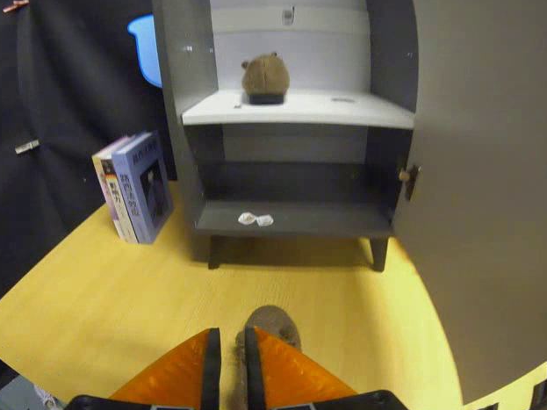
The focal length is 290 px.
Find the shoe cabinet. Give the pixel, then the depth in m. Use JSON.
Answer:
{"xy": [183, 60], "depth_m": 0.354}

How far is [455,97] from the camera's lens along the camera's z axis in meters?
0.257

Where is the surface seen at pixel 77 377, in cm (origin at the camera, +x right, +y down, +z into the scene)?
(-29.5, 31.6, 29.1)

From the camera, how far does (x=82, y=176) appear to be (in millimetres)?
806

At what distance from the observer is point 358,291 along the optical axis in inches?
19.10

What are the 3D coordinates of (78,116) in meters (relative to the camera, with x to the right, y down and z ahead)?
(-0.590, -0.326, 0.702)

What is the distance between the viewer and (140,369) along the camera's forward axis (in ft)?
1.090

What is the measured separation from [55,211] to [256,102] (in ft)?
2.998

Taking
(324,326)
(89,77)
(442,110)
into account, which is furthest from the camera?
(89,77)

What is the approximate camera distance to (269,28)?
0.507 meters

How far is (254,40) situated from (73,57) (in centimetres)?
55.4

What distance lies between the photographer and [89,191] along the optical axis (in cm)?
84.4

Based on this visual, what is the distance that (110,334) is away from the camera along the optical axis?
14.92 inches

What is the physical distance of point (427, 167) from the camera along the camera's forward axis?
0.346 metres

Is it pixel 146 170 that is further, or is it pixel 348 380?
pixel 146 170

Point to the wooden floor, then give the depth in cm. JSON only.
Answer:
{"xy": [121, 305], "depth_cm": 43.6}

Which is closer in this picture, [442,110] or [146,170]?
[442,110]

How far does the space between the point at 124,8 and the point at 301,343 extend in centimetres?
99.7

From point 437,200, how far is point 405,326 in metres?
0.254
